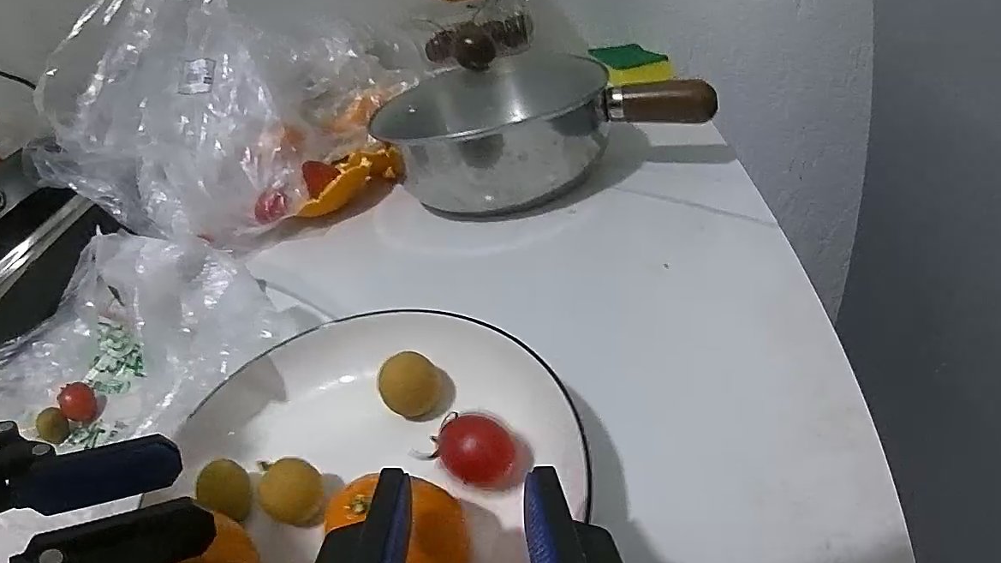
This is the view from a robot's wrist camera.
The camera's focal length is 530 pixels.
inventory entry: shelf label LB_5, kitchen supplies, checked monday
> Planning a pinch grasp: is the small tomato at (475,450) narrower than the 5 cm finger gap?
yep
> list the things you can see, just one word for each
plate, tomatoes, oranges, pot, sponge, bags, table, wall, gripper
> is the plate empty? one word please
no
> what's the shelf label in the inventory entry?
LB_5
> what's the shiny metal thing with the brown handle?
a saucepan
